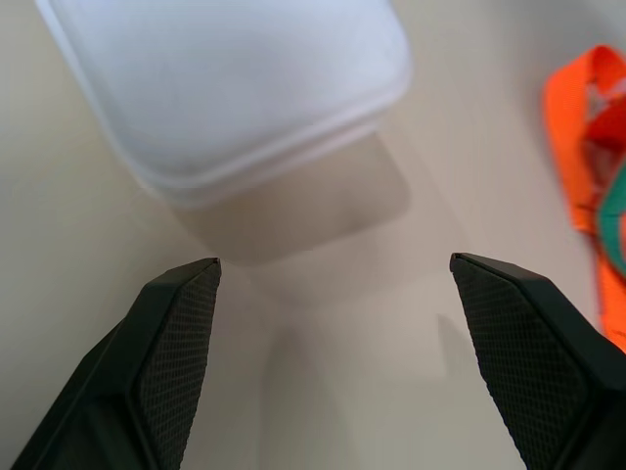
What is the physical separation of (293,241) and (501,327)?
71 mm

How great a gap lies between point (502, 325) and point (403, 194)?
85mm

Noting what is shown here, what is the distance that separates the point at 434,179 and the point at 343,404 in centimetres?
9.7

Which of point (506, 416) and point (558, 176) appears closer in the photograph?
point (506, 416)

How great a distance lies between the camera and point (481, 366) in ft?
0.28

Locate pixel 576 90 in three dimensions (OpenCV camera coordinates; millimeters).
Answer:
(139, -74, 197)

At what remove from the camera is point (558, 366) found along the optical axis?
6.0 centimetres

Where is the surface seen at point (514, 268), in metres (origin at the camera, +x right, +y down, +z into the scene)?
(0.044, 0.007, 0.081)

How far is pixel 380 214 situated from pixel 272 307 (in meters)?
0.06

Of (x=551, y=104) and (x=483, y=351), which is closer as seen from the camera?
(x=483, y=351)

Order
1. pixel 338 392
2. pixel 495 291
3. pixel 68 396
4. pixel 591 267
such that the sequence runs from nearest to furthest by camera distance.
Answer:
pixel 68 396
pixel 495 291
pixel 338 392
pixel 591 267

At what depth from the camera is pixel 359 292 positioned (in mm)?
136

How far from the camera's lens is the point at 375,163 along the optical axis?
15.2 cm

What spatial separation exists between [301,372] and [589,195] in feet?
0.54

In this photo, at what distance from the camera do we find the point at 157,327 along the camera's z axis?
63mm

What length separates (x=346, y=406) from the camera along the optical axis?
0.392ft

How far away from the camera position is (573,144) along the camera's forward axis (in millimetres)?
190

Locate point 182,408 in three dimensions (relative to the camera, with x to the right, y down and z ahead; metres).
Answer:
(-0.023, 0.032, 0.072)

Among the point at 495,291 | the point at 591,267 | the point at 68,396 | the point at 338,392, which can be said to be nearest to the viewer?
the point at 68,396

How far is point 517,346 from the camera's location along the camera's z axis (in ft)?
0.23

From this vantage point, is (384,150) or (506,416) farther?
(384,150)

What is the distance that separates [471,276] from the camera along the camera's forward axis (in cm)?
9.0

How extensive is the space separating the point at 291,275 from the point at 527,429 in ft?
0.25
